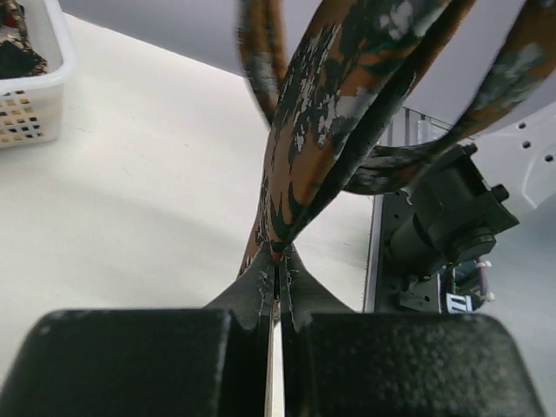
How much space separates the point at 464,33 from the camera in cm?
48.2

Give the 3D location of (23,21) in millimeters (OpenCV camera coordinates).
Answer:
(-323, -236, 430)

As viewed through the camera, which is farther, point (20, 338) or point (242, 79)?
point (242, 79)

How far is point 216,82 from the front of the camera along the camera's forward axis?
51.2cm

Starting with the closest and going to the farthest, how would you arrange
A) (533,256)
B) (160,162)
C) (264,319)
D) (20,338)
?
(264,319) → (20,338) → (160,162) → (533,256)

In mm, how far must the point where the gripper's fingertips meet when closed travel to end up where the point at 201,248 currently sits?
213

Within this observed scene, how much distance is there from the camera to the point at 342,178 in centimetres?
8.4

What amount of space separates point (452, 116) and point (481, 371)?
64.4cm

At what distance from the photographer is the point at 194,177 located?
1.305ft

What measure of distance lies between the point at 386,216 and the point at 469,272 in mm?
122

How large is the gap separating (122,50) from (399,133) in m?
0.443

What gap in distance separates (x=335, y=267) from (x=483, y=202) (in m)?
0.162

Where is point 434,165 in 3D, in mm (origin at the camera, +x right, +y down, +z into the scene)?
(138, -37, 297)

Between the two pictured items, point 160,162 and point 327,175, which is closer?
point 327,175

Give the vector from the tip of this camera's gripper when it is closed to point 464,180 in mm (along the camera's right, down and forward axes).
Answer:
(157, -41, 132)

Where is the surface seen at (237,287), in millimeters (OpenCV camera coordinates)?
(-12, 23, 97)

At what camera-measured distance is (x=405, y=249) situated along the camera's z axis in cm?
35.9

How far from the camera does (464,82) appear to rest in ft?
1.750

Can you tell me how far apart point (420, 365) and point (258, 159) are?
0.418m

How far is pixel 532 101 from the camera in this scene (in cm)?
52.6

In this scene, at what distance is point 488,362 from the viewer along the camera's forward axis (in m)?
0.031

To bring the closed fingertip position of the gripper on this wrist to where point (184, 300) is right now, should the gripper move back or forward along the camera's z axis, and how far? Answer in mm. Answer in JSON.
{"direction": "forward", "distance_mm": 163}

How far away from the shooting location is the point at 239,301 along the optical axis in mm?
86

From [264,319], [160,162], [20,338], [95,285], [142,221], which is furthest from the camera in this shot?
[160,162]

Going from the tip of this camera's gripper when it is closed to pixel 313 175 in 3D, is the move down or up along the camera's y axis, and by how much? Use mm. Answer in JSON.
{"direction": "up", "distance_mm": 26}

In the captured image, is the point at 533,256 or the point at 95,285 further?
the point at 533,256

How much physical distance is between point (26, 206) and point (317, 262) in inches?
11.70
